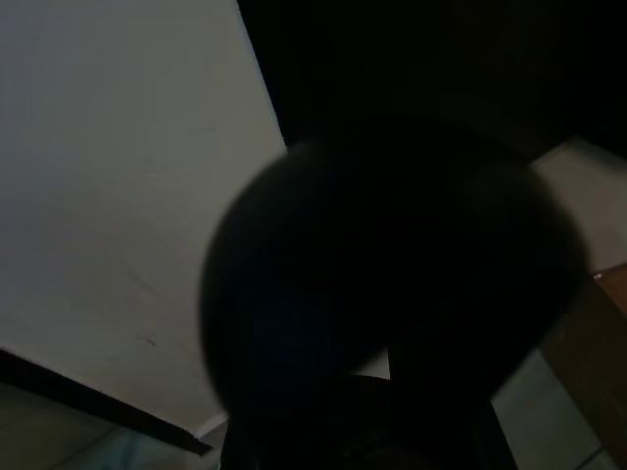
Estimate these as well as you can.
Please tell me the depth of the spot at pixel (355,450) as seen from the camera. Roughly is fine. Write numbers in words. Answer: Sixty-four millimetres
For this image, determine the depth of the spot at pixel (118,371). Roughly is fine. Write numbers in words. Answer: Four hundred ninety millimetres
I'm trying to tell which is farther from the camera, the spot at pixel (294,347) or the spot at pixel (425,109). Answer: The spot at pixel (425,109)
Tell me the distance from the camera to the spot at pixel (287,301). Roughly is fine. Write numbers in words. Answer: One hundred sixty-eight millimetres
How much is the distance from the spot at pixel (118,371) to the spot at pixel (425,109)? Roughly is fine. Write numbers in words. Answer: Five hundred ninety-six millimetres
Can you tell how far the spot at pixel (272,144) is from the camera? Roughly is fine. Write numbers in words. Answer: Three hundred eighty-four millimetres
